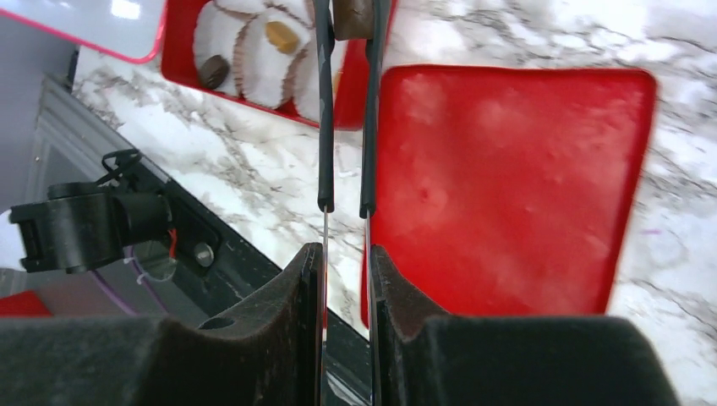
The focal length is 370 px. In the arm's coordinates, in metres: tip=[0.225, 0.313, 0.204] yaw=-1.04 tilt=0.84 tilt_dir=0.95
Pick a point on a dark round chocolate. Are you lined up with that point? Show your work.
Dark round chocolate: pixel (215, 68)
Going straight down, the gripper lands at: (445, 201)
Error right in the picture ≈ -0.231 m
Error up in the picture ≈ 0.132 m
Picture right, in the arm's axes = (cos(yaw), sin(yaw)) = (cos(-1.04), sin(-1.04)) = (0.506, -0.862)
Picture up, in the arm's axes = (-sin(yaw), cos(yaw)) = (0.862, 0.506)
Move = error right × picture right + error up × picture up = -0.231 × (0.506, -0.862) + 0.132 × (0.862, 0.506) = (-0.003, 0.266) m
Goal = tip + move = (0.225, 0.313) + (-0.003, 0.266) = (0.222, 0.579) m
Distance to move = √((-0.003)² + 0.266²) = 0.266 m
Lined up (within 0.02 m)? 0.266 ≥ 0.02, so no
